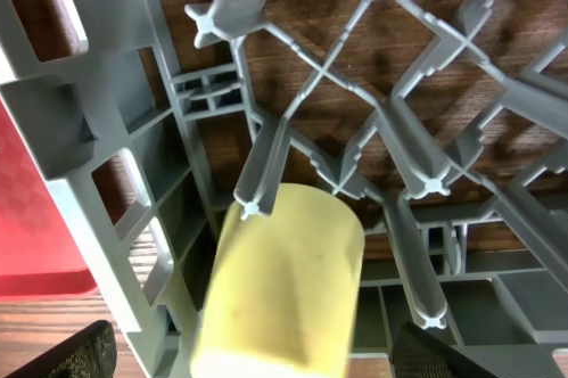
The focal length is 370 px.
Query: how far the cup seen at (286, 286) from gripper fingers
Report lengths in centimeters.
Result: 5.2 centimetres
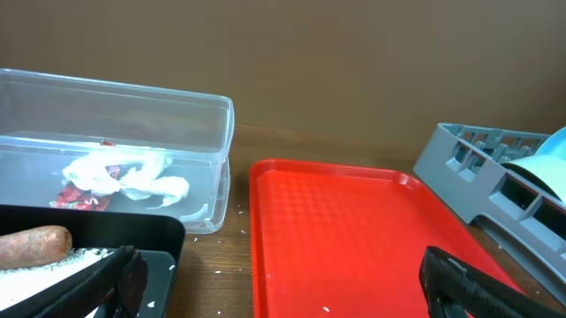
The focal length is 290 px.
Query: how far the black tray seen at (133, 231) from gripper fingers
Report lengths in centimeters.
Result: 23.8 centimetres
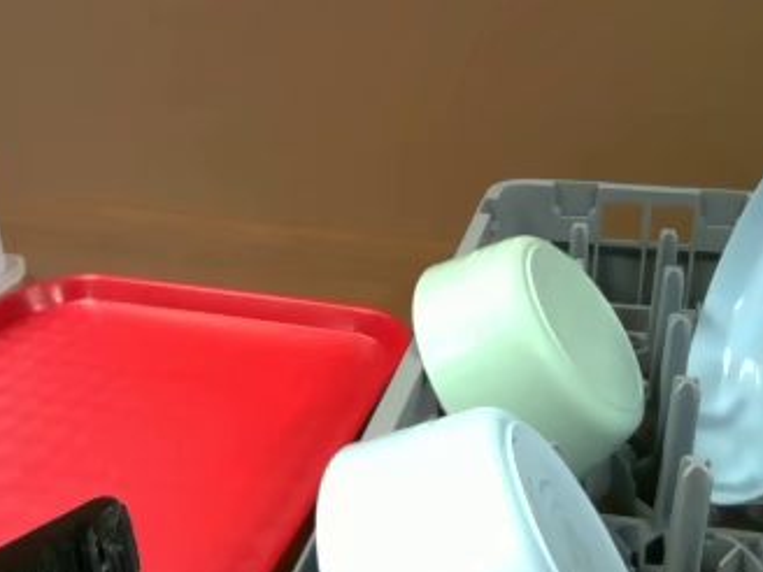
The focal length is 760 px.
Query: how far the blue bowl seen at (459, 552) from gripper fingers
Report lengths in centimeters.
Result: 9.1 centimetres
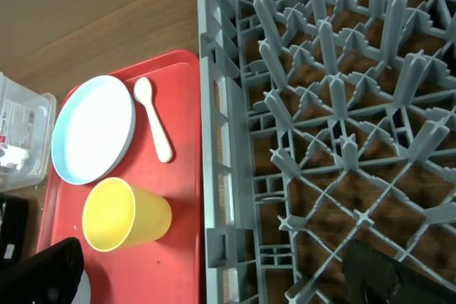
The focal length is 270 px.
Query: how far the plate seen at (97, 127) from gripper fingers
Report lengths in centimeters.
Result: 41.6 centimetres
